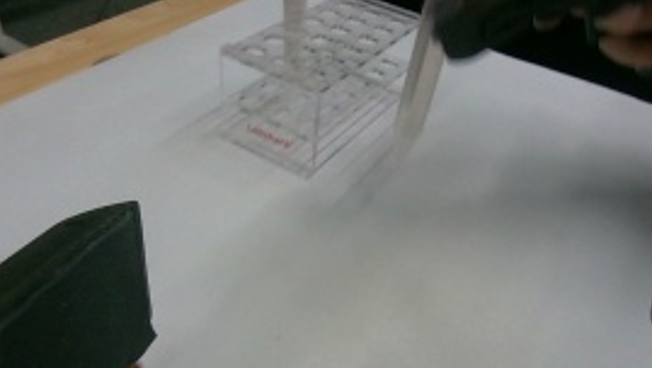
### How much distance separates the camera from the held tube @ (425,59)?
25.7 cm

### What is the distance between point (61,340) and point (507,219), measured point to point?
33.1 cm

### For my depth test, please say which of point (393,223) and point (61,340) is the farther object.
point (393,223)

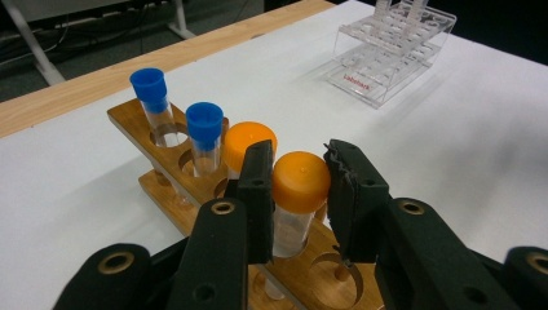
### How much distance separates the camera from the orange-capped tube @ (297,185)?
8.6 cm

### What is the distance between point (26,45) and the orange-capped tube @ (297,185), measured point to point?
204.7 cm

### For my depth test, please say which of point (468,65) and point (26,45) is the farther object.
point (26,45)

